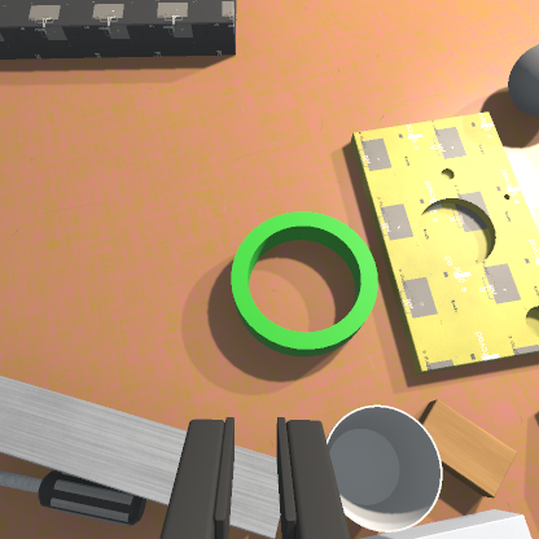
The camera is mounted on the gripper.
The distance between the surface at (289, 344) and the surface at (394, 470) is 0.10m.
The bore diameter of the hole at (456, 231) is 0.05m.
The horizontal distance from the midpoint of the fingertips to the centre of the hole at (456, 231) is 0.20m.
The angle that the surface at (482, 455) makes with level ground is 0 degrees.
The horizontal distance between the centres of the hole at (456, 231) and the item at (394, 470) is 0.17m.
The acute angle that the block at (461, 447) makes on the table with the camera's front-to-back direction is 57 degrees.
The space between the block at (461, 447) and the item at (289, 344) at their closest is 0.06m.
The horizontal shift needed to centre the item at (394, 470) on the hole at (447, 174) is 0.22m.
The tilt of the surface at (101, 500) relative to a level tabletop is 8 degrees.
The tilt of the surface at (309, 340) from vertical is 90 degrees.
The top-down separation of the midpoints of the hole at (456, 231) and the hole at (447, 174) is 0.05m.
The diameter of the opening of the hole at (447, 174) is 0.01m.
